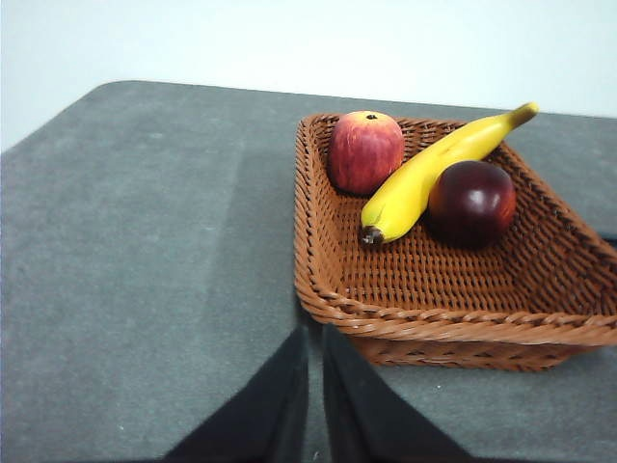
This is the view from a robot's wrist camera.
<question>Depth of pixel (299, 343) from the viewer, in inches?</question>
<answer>4.2 inches, roughly.</answer>
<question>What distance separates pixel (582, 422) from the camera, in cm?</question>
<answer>Around 23.8 centimetres.</answer>
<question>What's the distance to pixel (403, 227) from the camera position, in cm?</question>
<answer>32.8 centimetres or so.</answer>
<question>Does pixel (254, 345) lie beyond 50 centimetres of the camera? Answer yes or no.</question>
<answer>no</answer>
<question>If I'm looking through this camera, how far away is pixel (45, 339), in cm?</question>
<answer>It's 25.3 centimetres away.</answer>
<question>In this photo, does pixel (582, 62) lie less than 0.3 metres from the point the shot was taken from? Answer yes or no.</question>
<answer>no</answer>
